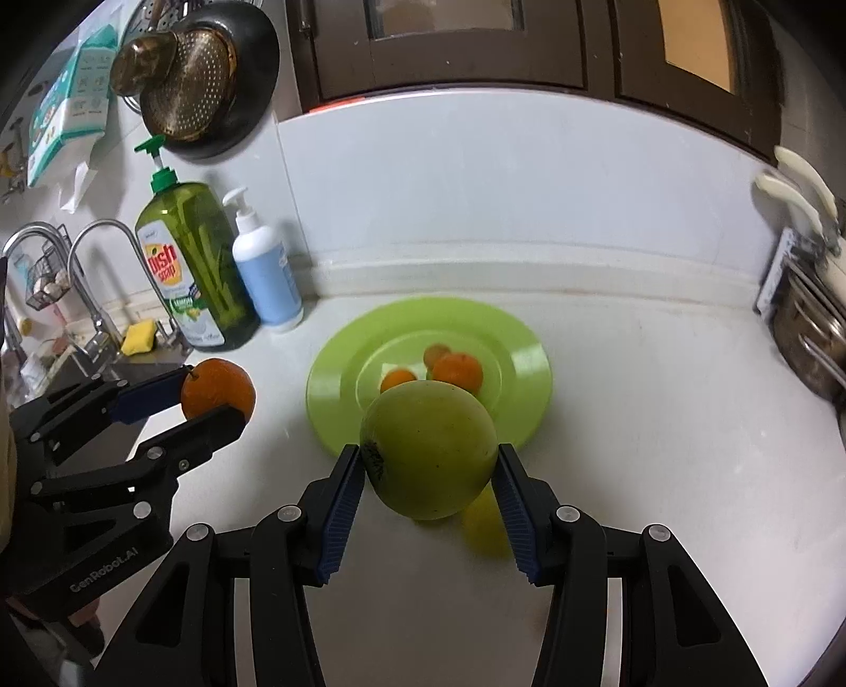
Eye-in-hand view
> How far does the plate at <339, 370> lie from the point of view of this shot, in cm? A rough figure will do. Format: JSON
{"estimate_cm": 31}
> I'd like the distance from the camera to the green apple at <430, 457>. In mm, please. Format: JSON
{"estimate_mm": 92}
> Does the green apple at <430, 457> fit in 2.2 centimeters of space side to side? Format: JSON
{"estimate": false}
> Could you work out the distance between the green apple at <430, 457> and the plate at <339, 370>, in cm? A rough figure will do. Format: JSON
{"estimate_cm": 23}
